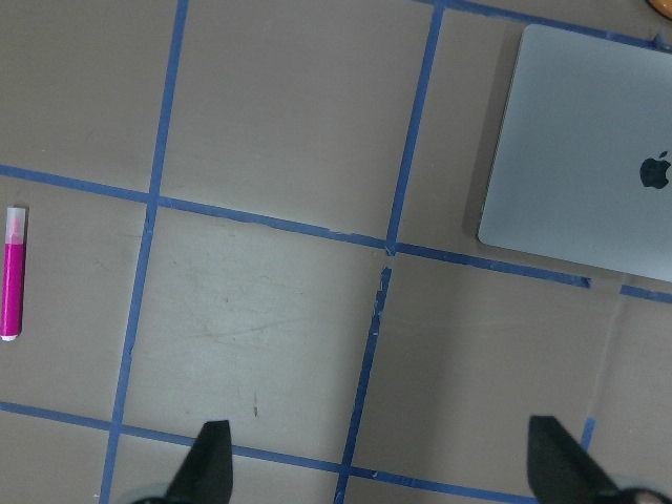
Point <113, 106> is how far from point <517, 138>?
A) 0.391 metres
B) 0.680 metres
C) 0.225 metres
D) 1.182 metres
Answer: A)
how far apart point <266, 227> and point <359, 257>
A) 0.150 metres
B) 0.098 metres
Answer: B)
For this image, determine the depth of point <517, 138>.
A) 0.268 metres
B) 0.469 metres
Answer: B)
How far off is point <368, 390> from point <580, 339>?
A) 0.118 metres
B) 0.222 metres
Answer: B)
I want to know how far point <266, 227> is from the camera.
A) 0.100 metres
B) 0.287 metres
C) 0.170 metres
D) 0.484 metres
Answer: D)
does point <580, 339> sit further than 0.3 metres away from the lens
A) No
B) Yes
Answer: B)
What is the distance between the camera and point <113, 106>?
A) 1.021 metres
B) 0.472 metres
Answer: B)
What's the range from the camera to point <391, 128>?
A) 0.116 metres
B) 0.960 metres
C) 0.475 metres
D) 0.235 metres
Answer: C)
